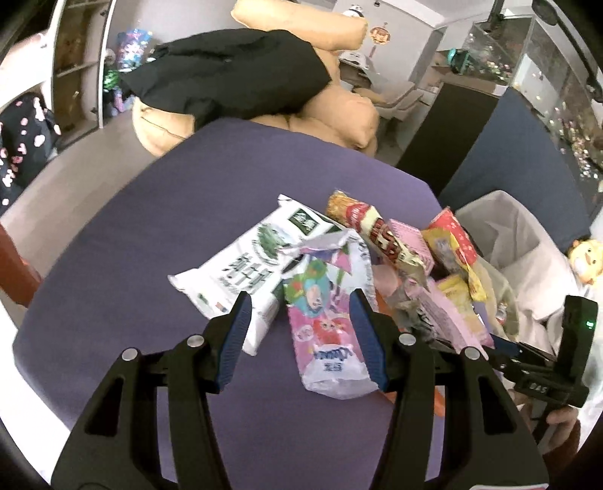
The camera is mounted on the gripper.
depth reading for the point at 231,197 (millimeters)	269
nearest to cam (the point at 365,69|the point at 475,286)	point at 475,286
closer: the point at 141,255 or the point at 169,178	point at 141,255
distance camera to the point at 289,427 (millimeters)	121
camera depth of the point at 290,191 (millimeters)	311
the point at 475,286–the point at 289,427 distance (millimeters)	235
